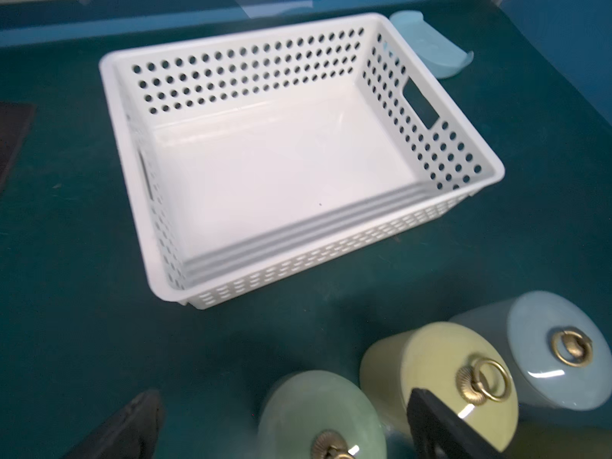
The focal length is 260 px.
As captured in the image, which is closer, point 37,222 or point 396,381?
point 396,381

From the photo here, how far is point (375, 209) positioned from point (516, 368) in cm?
18.8

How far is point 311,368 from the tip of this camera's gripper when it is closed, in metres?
0.163

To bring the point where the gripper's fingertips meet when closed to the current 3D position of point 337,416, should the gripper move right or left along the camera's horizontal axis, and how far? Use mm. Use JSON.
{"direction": "right", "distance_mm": 25}

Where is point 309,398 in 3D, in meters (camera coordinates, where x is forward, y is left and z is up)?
(0.139, -0.002, -0.089)

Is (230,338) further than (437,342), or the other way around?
(230,338)

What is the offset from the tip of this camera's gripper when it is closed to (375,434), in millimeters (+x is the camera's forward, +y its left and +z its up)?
(49, -46, -50)

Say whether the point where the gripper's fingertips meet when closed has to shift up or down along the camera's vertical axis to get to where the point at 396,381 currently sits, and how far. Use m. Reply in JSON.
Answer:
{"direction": "down", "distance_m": 0.039}

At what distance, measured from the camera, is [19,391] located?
7.39 inches

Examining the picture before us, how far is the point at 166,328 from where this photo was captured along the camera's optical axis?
22.9 cm

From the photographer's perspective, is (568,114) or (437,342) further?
(568,114)

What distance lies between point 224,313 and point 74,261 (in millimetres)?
160

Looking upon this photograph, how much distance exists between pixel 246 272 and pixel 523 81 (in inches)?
22.81

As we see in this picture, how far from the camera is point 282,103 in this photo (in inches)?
14.58

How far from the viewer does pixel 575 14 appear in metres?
0.538

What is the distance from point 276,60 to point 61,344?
37.5 cm

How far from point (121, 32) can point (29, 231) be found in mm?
318

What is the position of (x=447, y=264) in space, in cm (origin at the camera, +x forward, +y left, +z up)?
(31.2, -16.4, -4.0)

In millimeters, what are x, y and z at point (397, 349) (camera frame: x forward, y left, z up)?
(186, -65, -81)

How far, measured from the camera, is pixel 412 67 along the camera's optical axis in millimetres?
322

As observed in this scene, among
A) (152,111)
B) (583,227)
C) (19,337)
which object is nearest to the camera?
(19,337)

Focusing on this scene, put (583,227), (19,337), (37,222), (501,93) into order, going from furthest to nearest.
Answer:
(501,93), (583,227), (37,222), (19,337)

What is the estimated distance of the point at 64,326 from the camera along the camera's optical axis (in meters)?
0.214

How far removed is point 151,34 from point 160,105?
0.180m

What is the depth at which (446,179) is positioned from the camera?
0.329m

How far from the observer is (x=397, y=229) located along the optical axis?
0.299 m

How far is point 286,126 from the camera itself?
0.353 m
